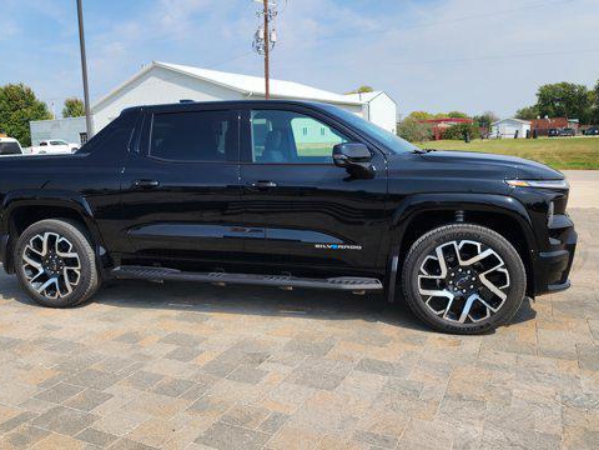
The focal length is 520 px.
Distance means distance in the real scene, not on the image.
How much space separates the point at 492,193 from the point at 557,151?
101ft

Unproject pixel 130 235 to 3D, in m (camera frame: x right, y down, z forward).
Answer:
(-1.42, 0.09, 4.25)

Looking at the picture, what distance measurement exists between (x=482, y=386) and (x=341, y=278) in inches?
49.5

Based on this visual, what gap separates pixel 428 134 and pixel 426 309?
77.0m

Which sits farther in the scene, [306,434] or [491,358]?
[491,358]

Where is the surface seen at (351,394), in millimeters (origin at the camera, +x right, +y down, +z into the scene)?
(292, 962, 2957)

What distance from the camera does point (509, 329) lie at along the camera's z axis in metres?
3.97

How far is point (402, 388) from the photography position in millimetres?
3038

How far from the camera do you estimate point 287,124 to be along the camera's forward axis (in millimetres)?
4124

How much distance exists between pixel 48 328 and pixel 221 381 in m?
1.81

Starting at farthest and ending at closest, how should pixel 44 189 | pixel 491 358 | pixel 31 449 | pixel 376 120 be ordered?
pixel 376 120, pixel 44 189, pixel 491 358, pixel 31 449

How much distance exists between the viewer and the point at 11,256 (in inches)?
179

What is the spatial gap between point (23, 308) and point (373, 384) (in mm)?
3316

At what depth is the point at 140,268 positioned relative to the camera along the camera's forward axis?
4308 millimetres

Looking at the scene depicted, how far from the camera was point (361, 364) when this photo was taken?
10.9 ft

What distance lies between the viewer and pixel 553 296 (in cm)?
474

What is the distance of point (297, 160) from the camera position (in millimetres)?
3975

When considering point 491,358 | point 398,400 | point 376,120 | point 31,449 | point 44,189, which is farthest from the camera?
point 376,120

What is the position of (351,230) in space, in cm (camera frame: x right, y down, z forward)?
(38, 4, 384)

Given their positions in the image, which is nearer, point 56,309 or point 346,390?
point 346,390

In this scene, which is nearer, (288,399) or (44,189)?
(288,399)

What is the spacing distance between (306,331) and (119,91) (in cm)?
3717

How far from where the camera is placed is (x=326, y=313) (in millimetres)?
4298
